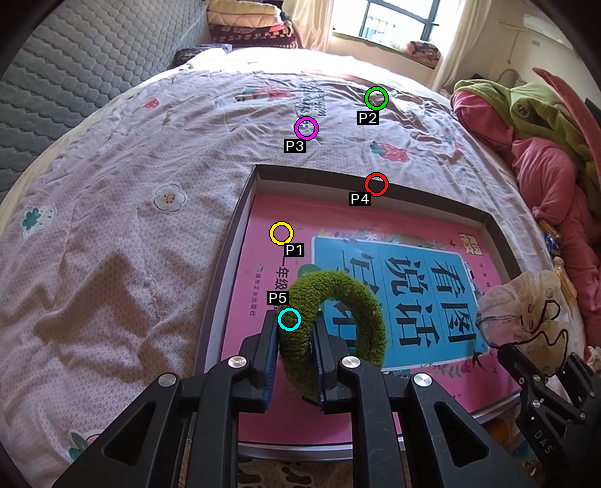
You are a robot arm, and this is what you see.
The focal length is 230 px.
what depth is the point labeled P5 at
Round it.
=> Roughly 10 centimeters from the viewpoint.
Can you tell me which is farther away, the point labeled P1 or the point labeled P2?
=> The point labeled P2, it's more distant.
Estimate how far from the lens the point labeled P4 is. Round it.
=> 22 centimeters from the camera.
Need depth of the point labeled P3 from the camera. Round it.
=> It's 31 centimeters away.
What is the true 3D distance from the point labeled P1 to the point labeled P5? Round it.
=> About 11 centimeters.
